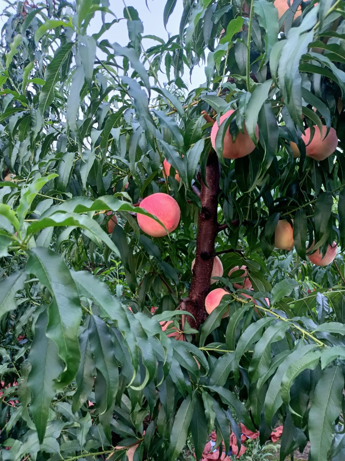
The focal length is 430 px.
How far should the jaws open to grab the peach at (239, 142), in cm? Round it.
8 centimeters

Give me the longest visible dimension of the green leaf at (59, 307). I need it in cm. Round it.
13 centimeters

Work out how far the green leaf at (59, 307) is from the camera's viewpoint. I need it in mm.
415 millimeters

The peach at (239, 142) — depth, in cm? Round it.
73 centimeters

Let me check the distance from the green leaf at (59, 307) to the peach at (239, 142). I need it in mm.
445 millimeters

